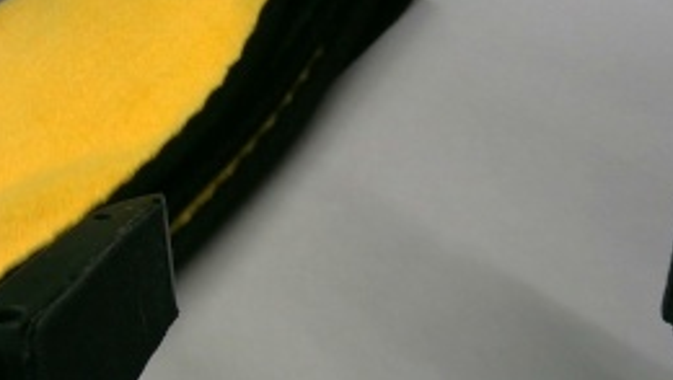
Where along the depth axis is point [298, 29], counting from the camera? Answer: ~184 millimetres
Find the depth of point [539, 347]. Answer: ~130 millimetres
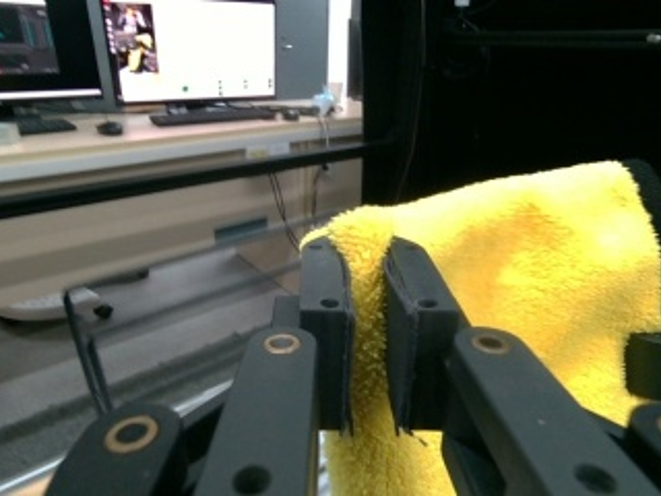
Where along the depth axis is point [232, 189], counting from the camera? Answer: ~1511 millimetres
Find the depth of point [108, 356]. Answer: ~1514 millimetres
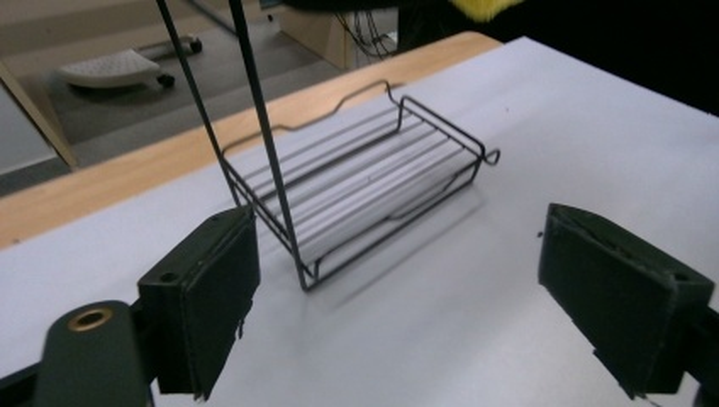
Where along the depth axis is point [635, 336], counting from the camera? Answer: ~67 millimetres
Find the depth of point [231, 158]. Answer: ~381 millimetres
